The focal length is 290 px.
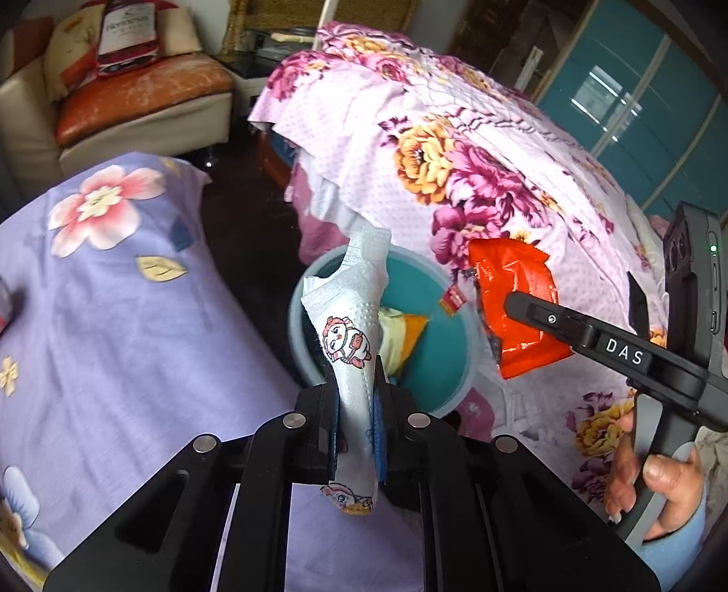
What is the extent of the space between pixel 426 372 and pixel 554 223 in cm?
29.7

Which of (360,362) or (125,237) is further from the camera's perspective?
(125,237)

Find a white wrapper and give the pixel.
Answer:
[351, 326]

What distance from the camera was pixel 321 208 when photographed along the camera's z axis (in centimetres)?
53.6

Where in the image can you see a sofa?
(126, 106)

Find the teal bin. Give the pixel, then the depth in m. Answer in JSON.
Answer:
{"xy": [435, 364], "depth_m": 0.419}

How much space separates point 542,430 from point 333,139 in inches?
23.94

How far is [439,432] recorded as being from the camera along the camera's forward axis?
70 mm

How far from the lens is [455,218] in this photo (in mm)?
374

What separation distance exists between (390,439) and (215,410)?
0.508 ft

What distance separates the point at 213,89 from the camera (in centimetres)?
66.4

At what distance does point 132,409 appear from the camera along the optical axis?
14.5 cm

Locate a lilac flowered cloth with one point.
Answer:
[103,318]

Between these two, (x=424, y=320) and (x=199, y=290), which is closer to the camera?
(x=199, y=290)

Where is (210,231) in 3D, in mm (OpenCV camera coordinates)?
(-515, -218, 853)

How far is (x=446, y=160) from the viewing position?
360 millimetres

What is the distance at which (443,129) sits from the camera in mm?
381

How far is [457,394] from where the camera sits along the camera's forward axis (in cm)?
30.2

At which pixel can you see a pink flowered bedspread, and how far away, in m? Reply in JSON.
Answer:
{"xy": [454, 154], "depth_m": 0.361}

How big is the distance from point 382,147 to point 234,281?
0.60 metres

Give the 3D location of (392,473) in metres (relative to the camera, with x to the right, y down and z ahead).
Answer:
(0.008, 0.045, 0.063)
